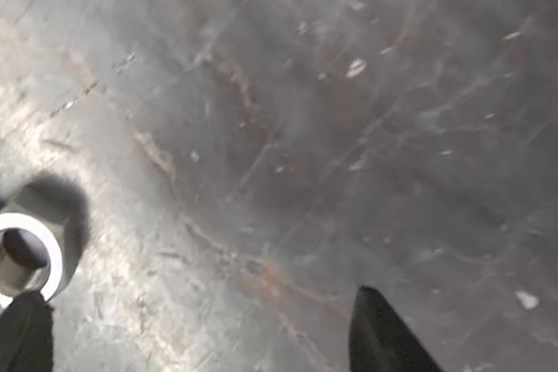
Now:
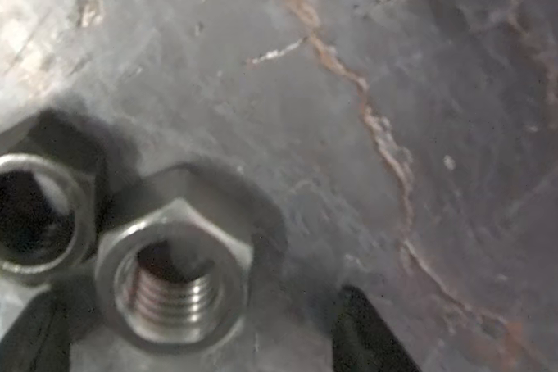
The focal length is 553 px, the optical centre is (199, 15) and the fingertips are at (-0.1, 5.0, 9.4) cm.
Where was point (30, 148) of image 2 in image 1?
out of view
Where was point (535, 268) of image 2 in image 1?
[270, 219]
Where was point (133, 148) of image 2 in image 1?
out of view
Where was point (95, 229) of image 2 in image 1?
out of view
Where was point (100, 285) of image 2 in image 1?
out of view
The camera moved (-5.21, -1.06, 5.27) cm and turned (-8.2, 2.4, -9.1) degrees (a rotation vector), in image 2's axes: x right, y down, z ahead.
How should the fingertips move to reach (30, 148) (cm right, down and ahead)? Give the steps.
Same point in image 1: out of view, so can't triangulate
Depth ≈ 8.1 cm
Right of the camera = (x - centre x) × depth / focal length = (30 - 199) × 8.1 / 553 = -2.5 cm
Down from the camera = (y - centre y) × depth / focal length = (148 - 15) × 8.1 / 553 = 1.9 cm
Offset = (right, down, depth) - fingertips = (-2.5, 1.9, 8.1) - (-0.1, 5.0, 9.4) = (-2.4, -3.1, -1.3) cm
Between the fingers? no
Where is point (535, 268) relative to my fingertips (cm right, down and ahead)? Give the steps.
Same point in image 1: (270, 219)
Lens distortion: small
With the camera's turn undone = (270, 219) rotated by (8.2, -2.4, 9.1) degrees = (219, 139)
Parallax in x = 219 - 535 = -316 px
Pixels from centre = 219 - 199 = 20 px
Depth = (focal length × move right - pixels from centre × move ahead) / parallax = (553 × (-5.21) - 20 × 5.27) / (-316) = (-2881.13 - 105.4) / (-316) = -2986.53 / (-316) = 9.5 cm
Right of the camera ≈ 5.8 cm
Down from the camera ≈ 4.1 cm
Offset = (right, down, depth) - fingertips = (5.8, 4.1, 9.5) - (-0.1, 5.0, 9.4) = (5.9, -0.9, 0.1) cm
Between the fingers? no
